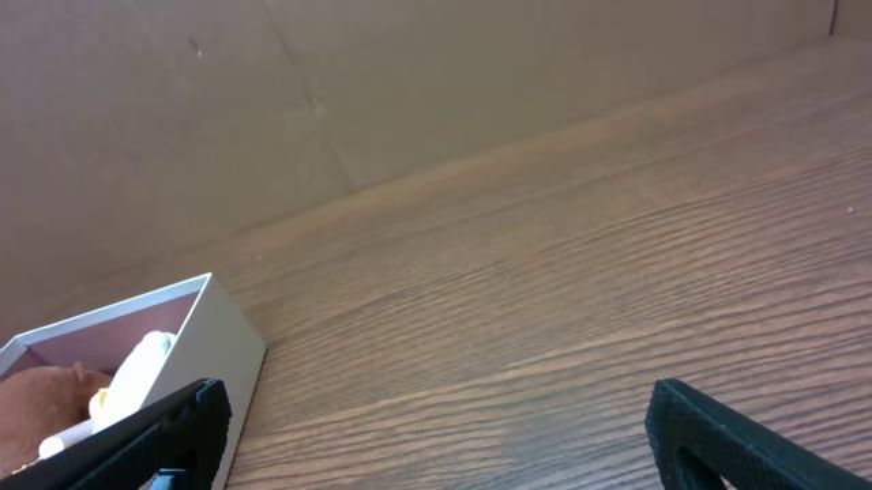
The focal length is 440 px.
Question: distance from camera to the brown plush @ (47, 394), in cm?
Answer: 32.9 centimeters

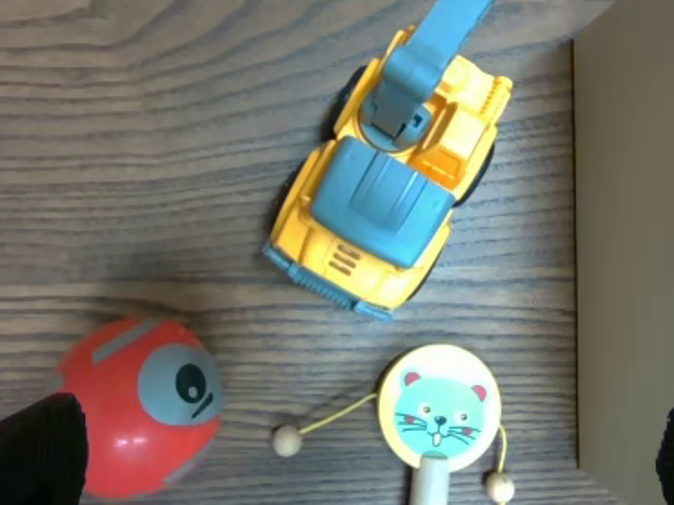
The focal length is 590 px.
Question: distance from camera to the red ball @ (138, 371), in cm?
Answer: 18.4 centimeters

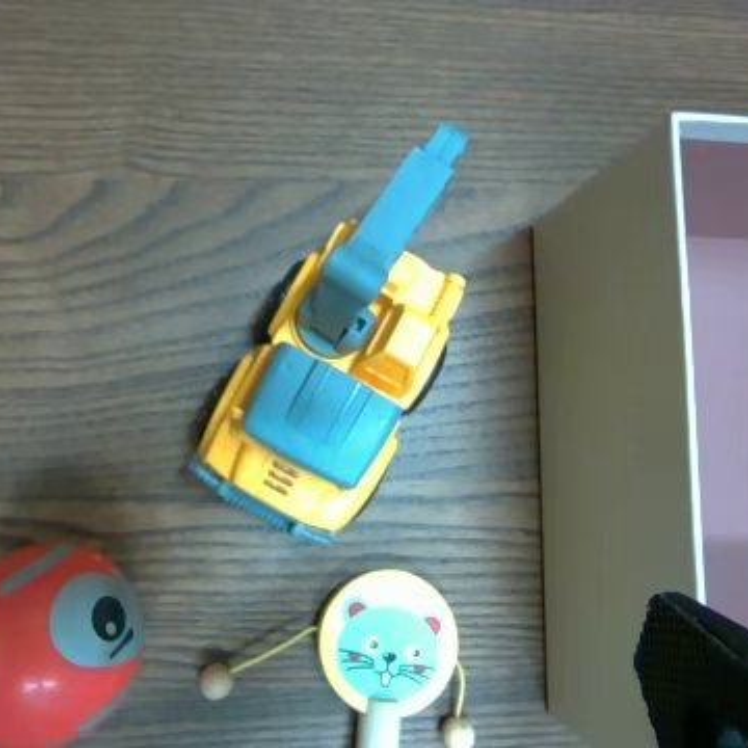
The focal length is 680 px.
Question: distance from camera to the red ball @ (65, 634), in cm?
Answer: 18.6 centimeters

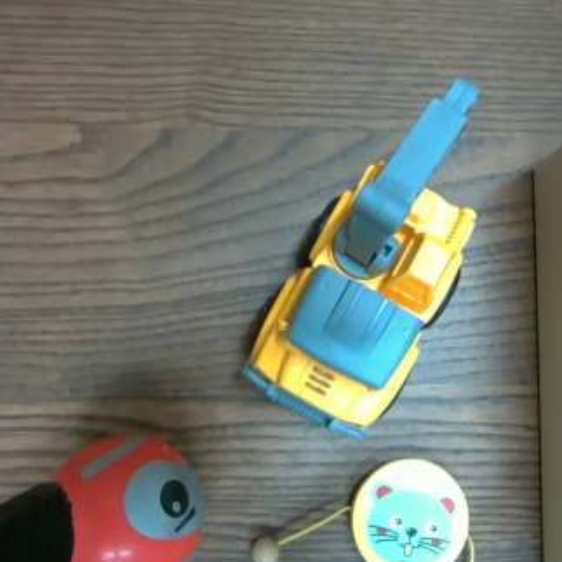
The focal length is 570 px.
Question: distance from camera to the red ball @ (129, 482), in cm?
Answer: 18.9 centimeters

